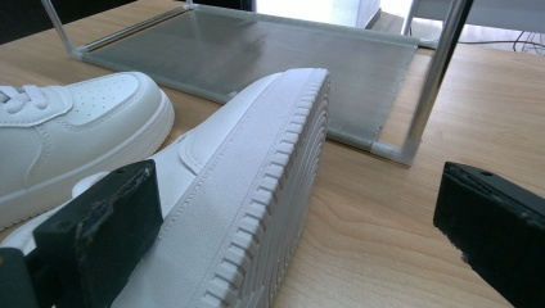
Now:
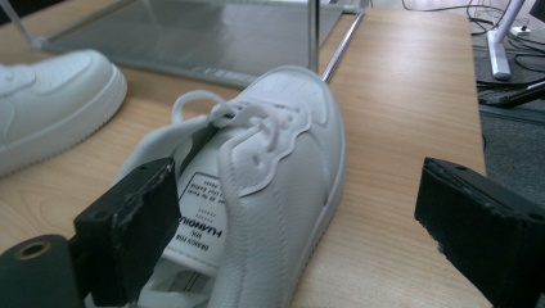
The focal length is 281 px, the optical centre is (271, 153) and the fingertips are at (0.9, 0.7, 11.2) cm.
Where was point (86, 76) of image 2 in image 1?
[132, 105]
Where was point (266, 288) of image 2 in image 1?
out of view
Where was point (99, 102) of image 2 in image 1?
[143, 136]
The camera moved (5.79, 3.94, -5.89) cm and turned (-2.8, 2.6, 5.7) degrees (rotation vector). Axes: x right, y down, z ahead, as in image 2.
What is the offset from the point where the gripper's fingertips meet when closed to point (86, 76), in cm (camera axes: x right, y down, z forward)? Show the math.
Same point in image 1: (132, 105)
Lens distortion: small
Without the rotation = (132, 105) rotated by (2.8, -2.6, -5.7) degrees = (110, 105)
Disparity in y = 105 - 76 = 29 px
Pixels from centre = 105 - 153 = -48 px
Depth = (focal length × move down - pixels from centre × move ahead) / disparity = (281 × 3.94 - (-48) × (-5.89)) / 29 = (1107.14 - 282.72) / 29 = 824.42 / 29 = 28.4 cm
Right of the camera ≈ -18.9 cm
Down from the camera ≈ -8.0 cm
From the fingertips = (right, down, depth) - fingertips = (-18.9, -8.0, 28.4) - (0.9, 0.7, 11.2) = (-19.8, -8.7, 17.2) cm
If I closed now, would that point be between the fingertips? no
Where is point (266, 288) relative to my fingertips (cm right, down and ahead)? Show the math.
Same point in image 1: out of view, so can't triangulate
Depth ≈ 12.5 cm
Right of the camera = (x - centre x) × depth / focal length = (266 - 271) × 12.5 / 281 = -0.2 cm
Down from the camera = (y - centre y) × depth / focal length = (288 - 153) × 12.5 / 281 = 6.0 cm
From the fingertips = (right, down, depth) - fingertips = (-0.2, 6.0, 12.5) - (0.9, 0.7, 11.2) = (-1.1, 5.3, 1.3) cm
If I closed now, would that point be between the fingertips? no
